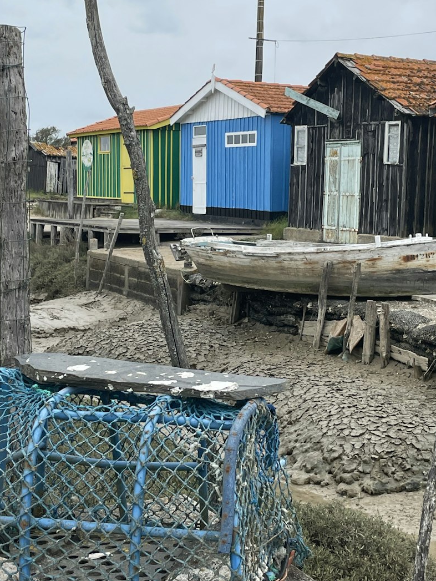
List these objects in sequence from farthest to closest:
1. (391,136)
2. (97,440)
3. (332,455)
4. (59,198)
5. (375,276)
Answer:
(59,198), (391,136), (375,276), (332,455), (97,440)

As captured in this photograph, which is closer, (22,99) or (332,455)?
(22,99)

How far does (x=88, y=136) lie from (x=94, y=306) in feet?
42.8

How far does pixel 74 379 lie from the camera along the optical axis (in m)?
4.17

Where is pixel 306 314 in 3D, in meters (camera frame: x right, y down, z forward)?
(1.42, 0.38, 12.88)

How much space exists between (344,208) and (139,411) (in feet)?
45.4

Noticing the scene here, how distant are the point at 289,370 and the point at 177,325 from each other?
2.85 metres

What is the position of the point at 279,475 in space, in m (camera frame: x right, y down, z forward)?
(0.37, 1.10, 4.78)

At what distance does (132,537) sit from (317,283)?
8979mm

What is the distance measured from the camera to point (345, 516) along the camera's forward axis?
234 inches

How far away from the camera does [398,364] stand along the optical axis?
1071cm

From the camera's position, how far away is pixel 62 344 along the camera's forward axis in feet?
49.3

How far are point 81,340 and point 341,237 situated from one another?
6095 mm

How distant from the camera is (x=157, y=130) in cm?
2446

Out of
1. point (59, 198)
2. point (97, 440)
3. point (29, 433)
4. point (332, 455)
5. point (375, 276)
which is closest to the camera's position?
point (29, 433)

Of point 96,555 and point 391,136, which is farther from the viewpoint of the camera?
point 391,136

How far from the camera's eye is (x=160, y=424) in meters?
3.99

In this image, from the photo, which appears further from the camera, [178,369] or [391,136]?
[391,136]

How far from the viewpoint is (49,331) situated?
15.7 m

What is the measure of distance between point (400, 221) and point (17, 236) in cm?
1100

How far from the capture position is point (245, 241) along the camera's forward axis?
14.7 metres

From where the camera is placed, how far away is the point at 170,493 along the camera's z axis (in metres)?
5.13

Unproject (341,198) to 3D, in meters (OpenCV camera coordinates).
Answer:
(2.68, -2.00, 17.34)
